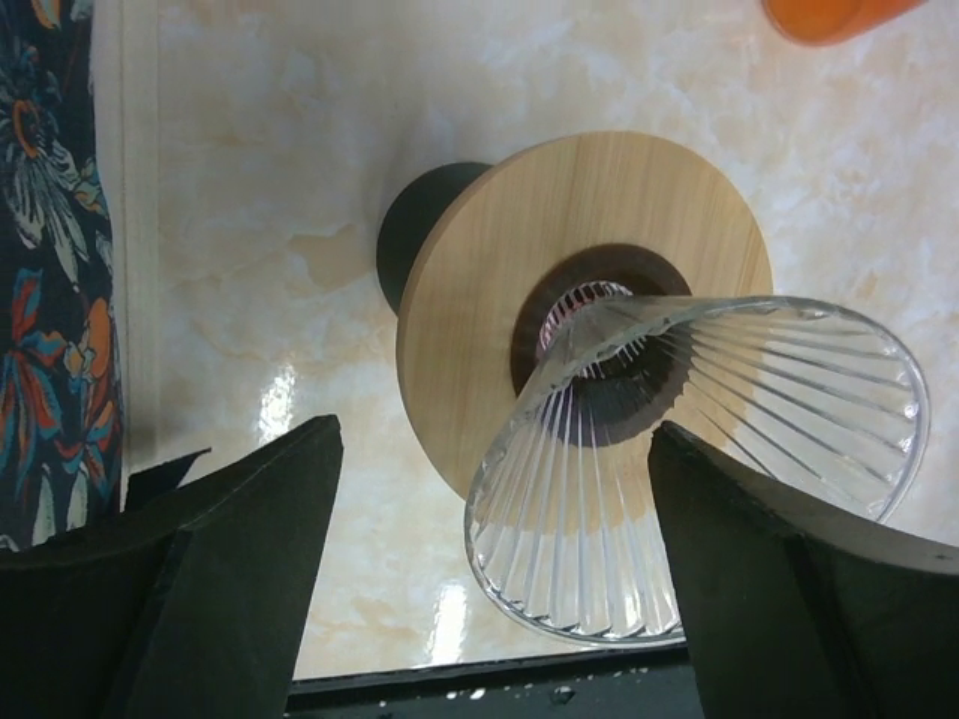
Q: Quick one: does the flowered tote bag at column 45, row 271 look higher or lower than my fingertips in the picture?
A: Higher
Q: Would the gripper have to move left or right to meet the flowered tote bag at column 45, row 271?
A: Left
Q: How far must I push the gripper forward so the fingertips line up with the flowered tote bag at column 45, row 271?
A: ~1.3 inches
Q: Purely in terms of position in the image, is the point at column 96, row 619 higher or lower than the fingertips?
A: Lower
